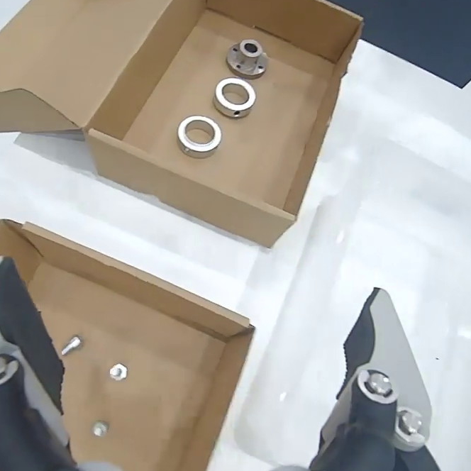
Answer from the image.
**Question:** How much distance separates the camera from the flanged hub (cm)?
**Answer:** 42cm.

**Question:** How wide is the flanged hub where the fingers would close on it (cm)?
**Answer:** 5cm.

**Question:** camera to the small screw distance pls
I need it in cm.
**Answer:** 31cm.

